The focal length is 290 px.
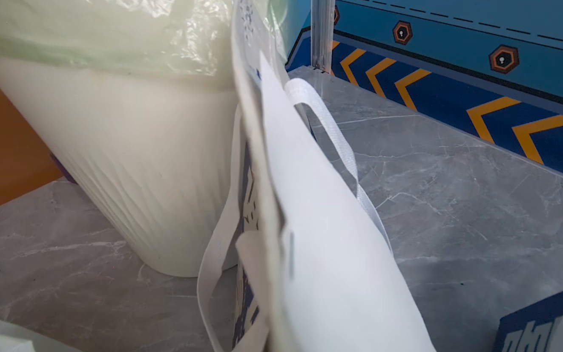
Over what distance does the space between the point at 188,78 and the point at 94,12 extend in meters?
0.051

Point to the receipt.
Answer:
(333,270)

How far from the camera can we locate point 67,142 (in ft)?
0.696

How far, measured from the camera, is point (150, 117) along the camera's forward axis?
0.623ft

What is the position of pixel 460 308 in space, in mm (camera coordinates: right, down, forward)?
(193, 134, 305)

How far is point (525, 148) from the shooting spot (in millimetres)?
513

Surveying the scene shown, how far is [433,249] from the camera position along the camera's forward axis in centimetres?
35.6

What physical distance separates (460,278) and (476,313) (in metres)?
0.037

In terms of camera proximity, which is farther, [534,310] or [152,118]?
[534,310]

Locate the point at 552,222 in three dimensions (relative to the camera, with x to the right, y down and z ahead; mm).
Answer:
(362, 57, 370)

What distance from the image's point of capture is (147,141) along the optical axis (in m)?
0.204

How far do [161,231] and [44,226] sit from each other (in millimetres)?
265

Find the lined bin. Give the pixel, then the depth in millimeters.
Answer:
(133,137), 200 millimeters

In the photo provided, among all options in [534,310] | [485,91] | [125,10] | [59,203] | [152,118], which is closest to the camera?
[125,10]

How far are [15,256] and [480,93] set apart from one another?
0.784 metres

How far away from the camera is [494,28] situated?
469 mm

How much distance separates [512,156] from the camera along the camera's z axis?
0.461m

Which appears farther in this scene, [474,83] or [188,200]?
[474,83]

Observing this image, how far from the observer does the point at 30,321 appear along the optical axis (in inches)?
12.99
